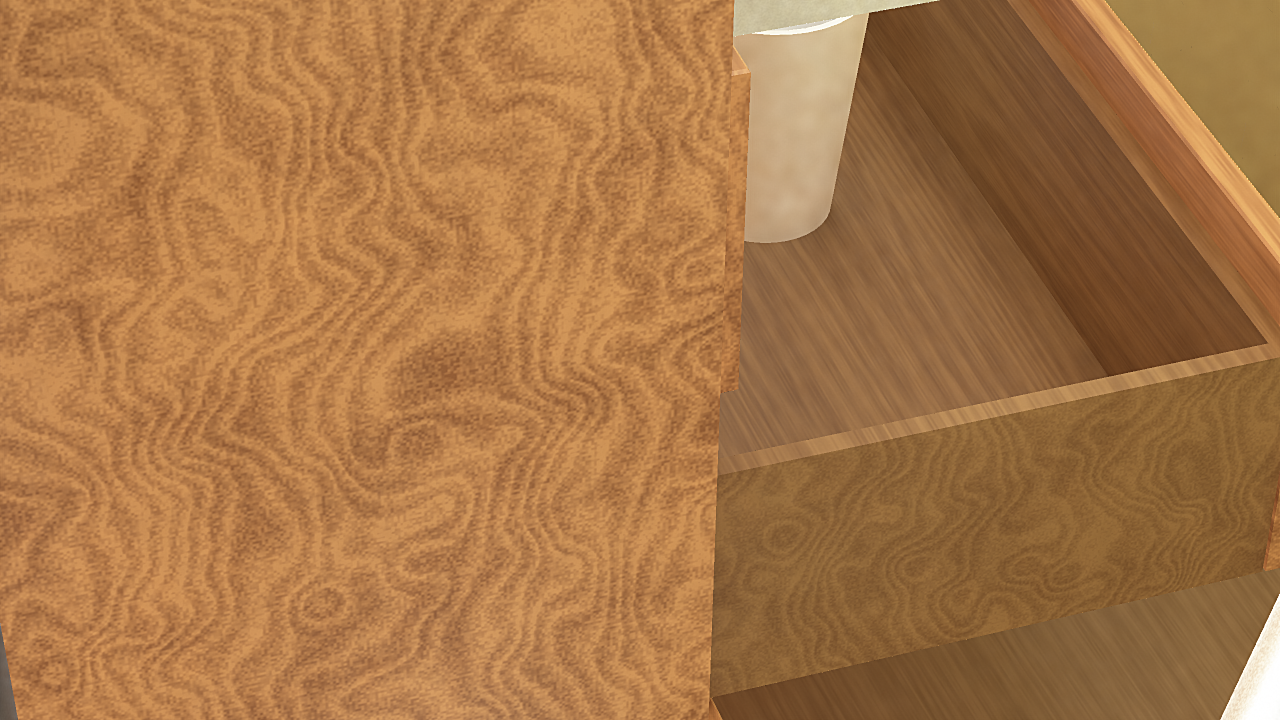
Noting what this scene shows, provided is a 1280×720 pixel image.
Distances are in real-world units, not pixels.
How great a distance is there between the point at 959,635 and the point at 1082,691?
207mm

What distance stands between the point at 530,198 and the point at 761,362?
33.1 centimetres

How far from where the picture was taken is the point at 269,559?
1.044 meters

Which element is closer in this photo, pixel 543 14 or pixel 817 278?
pixel 543 14

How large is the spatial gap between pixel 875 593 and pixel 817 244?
9.42 inches

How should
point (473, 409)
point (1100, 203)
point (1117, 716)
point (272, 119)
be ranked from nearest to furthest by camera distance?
point (272, 119) < point (473, 409) < point (1100, 203) < point (1117, 716)

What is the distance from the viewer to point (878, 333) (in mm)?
1324

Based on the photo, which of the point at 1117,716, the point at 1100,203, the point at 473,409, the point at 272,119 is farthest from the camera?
the point at 1117,716

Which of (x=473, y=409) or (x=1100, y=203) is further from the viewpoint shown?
(x=1100, y=203)

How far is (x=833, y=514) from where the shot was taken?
1.135m

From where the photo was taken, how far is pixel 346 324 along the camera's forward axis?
99.7 centimetres

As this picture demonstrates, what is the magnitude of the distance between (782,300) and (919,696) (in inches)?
6.89

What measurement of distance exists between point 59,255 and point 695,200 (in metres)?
0.190

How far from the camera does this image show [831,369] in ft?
4.285

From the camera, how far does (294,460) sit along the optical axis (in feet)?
3.356

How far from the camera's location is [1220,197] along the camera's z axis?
1197 mm

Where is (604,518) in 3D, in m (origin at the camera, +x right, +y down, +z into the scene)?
(-0.011, 0.050, 1.079)

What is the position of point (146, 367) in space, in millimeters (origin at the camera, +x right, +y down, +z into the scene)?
(-143, 2, 983)

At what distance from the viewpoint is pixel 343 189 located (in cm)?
96.7

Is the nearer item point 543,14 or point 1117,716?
point 543,14

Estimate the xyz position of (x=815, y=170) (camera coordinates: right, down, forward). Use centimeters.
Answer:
(7.0, -7.5, 134.9)

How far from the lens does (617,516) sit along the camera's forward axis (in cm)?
108.1

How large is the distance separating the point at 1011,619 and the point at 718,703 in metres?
0.211
